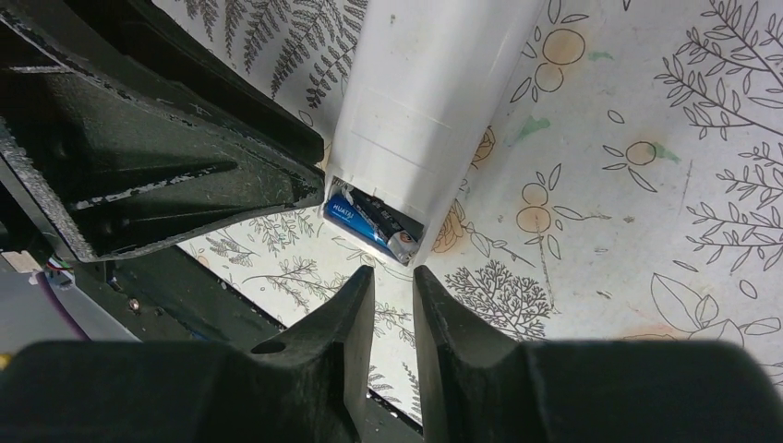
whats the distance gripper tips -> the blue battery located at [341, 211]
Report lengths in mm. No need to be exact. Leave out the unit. 43
